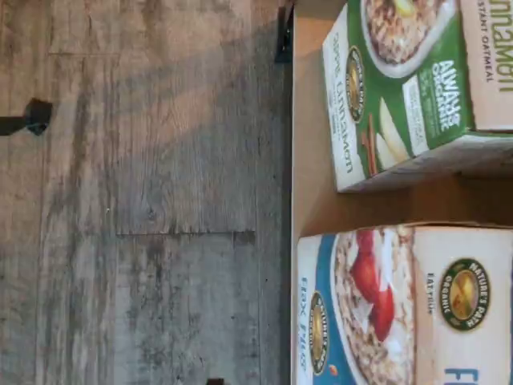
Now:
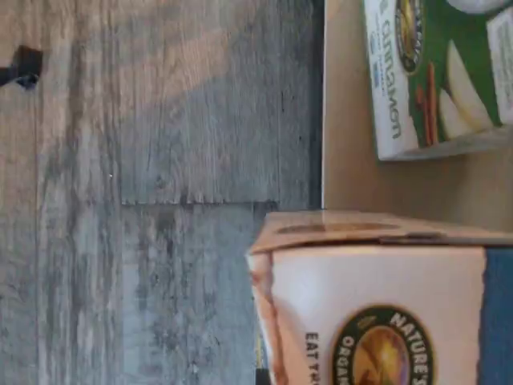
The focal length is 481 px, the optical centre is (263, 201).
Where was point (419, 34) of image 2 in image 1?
[362, 92]
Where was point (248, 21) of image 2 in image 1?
[229, 79]
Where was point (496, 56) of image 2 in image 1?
[408, 108]
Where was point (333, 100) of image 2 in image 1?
[300, 144]
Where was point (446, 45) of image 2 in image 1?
[379, 100]
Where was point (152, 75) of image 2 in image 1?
[147, 123]
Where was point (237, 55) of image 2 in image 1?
[220, 108]
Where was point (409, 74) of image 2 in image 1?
[356, 123]
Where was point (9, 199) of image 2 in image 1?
[15, 229]
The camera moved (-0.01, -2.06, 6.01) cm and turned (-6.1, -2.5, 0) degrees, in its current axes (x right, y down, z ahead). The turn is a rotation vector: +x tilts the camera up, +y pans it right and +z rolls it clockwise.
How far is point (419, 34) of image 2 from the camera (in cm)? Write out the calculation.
In image 1: (362, 92)
Lens distortion: small
Without the rotation = (362, 92) rotated by (6.1, 2.5, 0) degrees = (388, 35)
Disparity in x = 388 - 419 = -31 px
Pixels from centre = 388 - 263 = 125 px
Depth = (focal length · move right - pixels from centre · move ahead) / disparity = (481 · (-0.01) - 125 · 6.01) / (-31) = (-4.81 - 751.25) / (-31) = -756.06 / (-31) = 24.4 cm
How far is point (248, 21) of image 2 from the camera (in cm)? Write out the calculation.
In image 1: (229, 79)
Lens distortion: small
Without the rotation = (229, 79) rotated by (6.1, 2.5, 0) degrees = (249, 23)
Disparity in y = 23 - 21 = 2 px, too small to triangulate
Depth by eye ≈ 41.1 cm
